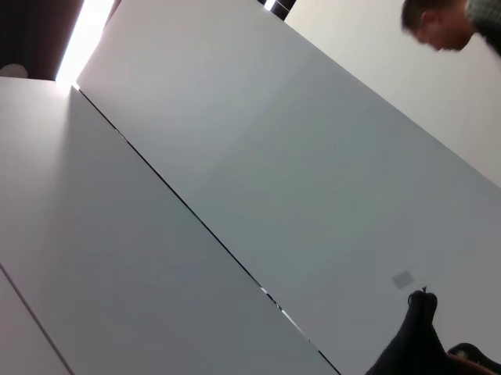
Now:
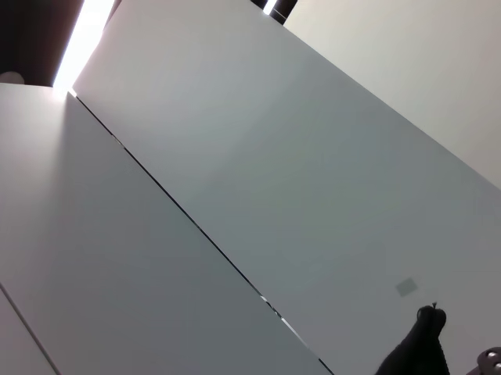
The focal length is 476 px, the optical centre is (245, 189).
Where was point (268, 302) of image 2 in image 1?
[268, 294]
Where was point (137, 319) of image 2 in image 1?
[140, 311]
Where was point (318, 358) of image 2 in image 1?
[318, 350]
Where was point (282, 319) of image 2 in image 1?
[282, 311]
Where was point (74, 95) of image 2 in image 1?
[78, 89]
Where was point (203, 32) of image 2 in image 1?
[205, 27]
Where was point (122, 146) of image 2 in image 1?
[125, 140]
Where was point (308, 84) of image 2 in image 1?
[310, 80]
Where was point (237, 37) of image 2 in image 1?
[239, 33]
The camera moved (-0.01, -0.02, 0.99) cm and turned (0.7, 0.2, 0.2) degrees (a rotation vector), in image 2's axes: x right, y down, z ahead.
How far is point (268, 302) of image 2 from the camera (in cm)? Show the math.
Same point in image 1: (268, 294)
Lens distortion: small
Without the rotation = (268, 294) rotated by (-0.7, -0.2, -0.2) degrees = (267, 300)
Disparity in y = 300 - 302 = -2 px, too small to triangulate
Depth ≈ 81.4 cm
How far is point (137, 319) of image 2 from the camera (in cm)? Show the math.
Same point in image 1: (140, 311)
Lens distortion: small
Without the rotation = (140, 311) rotated by (-0.7, -0.2, -0.2) degrees = (138, 318)
Disparity in x = 138 - 137 = 1 px, too small to triangulate
Depth ≈ 64.3 cm
